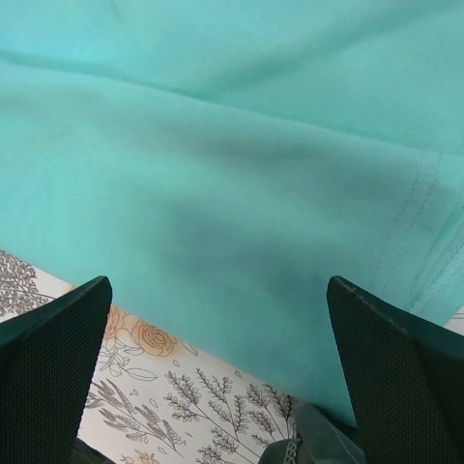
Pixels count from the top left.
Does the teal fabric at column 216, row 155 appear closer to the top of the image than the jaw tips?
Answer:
Yep
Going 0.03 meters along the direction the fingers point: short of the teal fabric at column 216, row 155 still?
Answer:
Yep
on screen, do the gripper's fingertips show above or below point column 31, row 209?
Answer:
Below
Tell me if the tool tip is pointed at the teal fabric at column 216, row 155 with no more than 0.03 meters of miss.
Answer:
Yep
